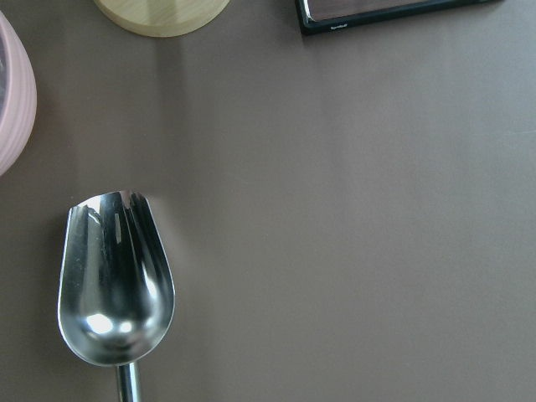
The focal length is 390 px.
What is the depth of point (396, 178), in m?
0.365
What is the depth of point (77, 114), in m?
0.362
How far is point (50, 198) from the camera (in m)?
0.360
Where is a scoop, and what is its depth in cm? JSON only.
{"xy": [116, 289], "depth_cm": 33.4}
